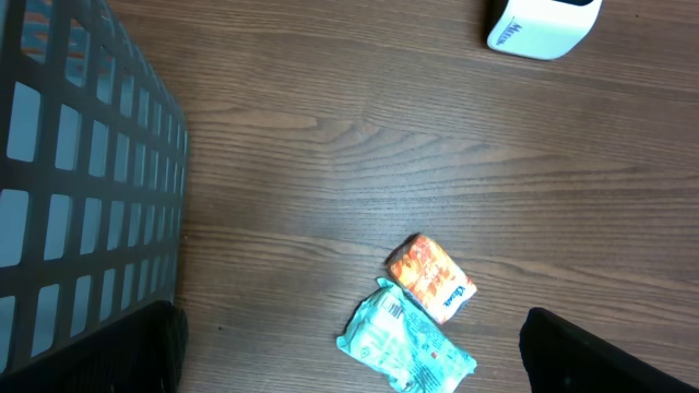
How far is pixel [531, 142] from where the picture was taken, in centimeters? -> 38.7 cm
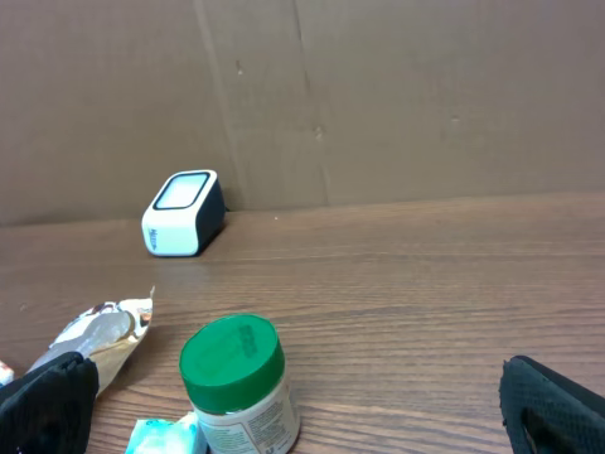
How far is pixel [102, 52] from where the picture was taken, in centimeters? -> 63.9 cm
